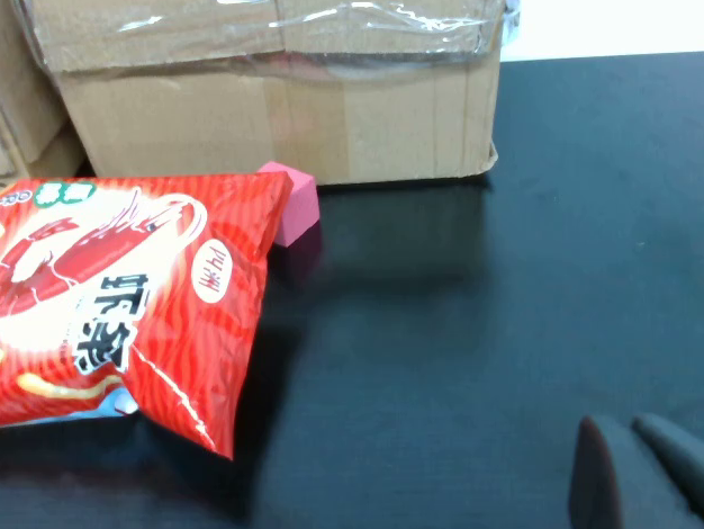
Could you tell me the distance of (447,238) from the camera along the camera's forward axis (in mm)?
433

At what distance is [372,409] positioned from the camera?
0.34 metres

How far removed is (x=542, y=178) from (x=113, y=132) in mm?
291

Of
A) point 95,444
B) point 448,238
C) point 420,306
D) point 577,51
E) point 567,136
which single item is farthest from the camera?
point 577,51

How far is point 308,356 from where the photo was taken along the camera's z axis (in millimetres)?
367

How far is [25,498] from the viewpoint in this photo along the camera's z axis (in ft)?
1.04

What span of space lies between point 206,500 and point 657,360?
0.23 m

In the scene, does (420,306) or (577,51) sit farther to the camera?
(577,51)

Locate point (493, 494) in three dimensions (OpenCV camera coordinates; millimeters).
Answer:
(62, 100, 297)

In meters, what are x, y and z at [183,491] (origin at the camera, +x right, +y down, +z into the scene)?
(-0.077, 0.104, 0.313)

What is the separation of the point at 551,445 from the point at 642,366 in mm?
69

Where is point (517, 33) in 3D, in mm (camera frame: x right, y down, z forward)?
(154, -215, 644)

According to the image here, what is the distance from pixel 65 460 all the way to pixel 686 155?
0.43 metres

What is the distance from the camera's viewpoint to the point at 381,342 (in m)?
0.37

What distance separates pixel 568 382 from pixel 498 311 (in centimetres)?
5.8

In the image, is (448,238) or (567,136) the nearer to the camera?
(448,238)

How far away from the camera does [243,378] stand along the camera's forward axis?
321mm

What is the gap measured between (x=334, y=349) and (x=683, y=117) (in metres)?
0.33

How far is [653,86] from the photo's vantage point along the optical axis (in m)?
0.56

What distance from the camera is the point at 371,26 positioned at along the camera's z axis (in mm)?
405

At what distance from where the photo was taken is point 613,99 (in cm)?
54.5

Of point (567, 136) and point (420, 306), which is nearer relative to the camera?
point (420, 306)

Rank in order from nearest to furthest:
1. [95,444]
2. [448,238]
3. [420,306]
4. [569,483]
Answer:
[569,483] → [95,444] → [420,306] → [448,238]
